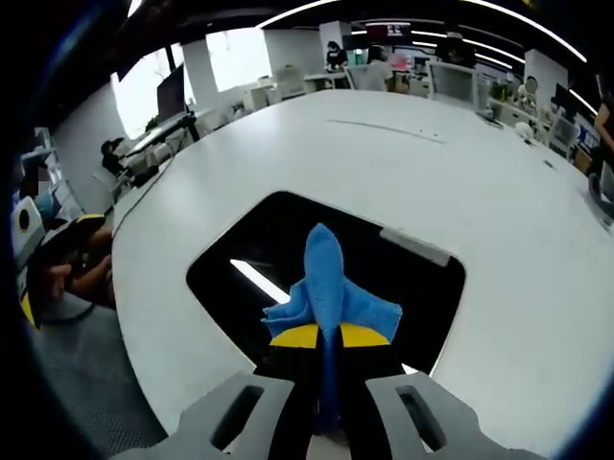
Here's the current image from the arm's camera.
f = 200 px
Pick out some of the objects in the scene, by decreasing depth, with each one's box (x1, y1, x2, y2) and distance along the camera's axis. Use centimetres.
- white office chair: [274, 65, 305, 101]; 271.3 cm
- white office chair: [344, 64, 388, 92]; 151.9 cm

